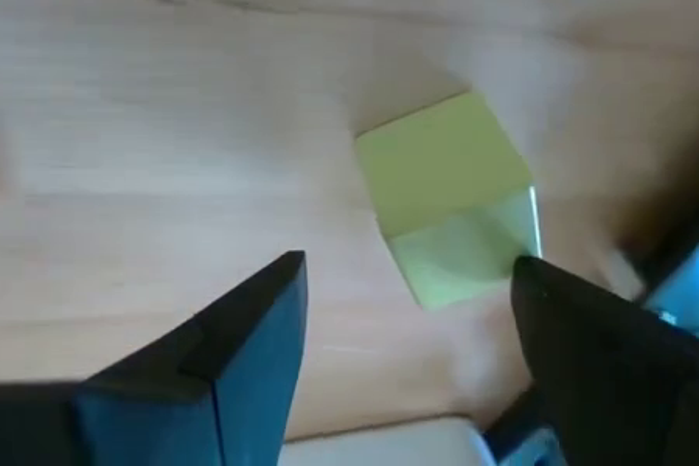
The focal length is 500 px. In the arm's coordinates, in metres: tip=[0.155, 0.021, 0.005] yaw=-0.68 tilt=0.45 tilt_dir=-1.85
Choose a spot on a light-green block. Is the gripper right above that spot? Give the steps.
Light-green block: pixel (443, 165)
Where the gripper would land: (424, 271)
Offset right in the picture ≈ 0.004 m
Offset up in the picture ≈ 0.024 m
Picture right, in the arm's axes = (cos(yaw), sin(yaw)) = (cos(-0.68), sin(-0.68)) = (0.778, -0.629)
Picture up, in the arm's axes = (-sin(yaw), cos(yaw)) = (0.629, 0.778)
Move = offset right * picture right + offset up * picture up = 0.004 * (0.778, -0.629) + 0.024 * (0.629, 0.778) = (0.018, 0.016) m
Goal = tip + move = (0.155, 0.021) + (0.018, 0.016) = (0.173, 0.037) m
Length of the move = sqrt(0.018^2 + 0.016^2) = 0.024 m
Lined up (within 0.02 m)? 0.024 >= 0.02, so no
